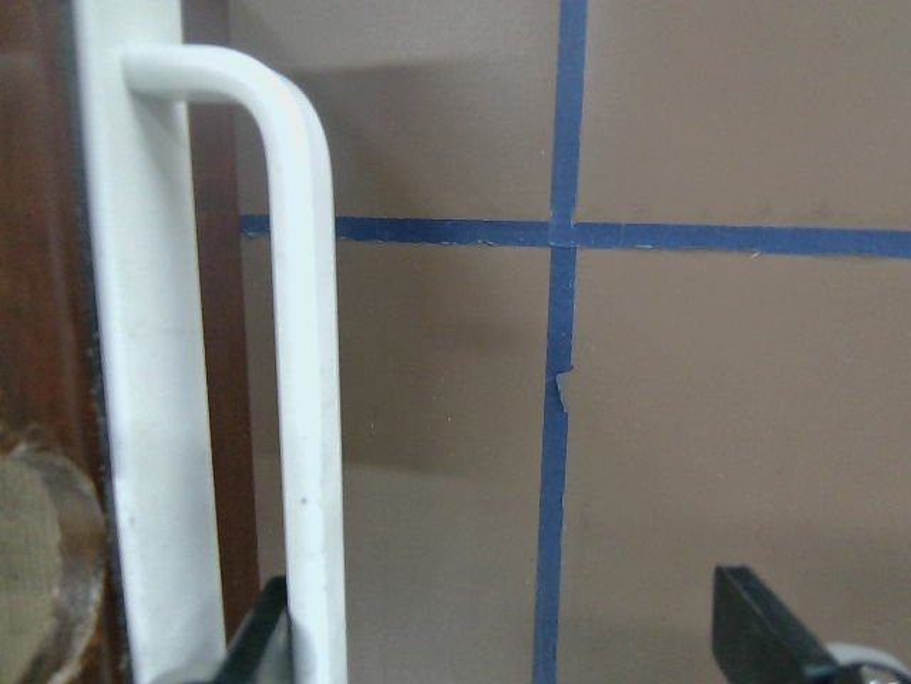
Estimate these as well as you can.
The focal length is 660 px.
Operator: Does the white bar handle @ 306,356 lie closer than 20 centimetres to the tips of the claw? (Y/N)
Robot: Y
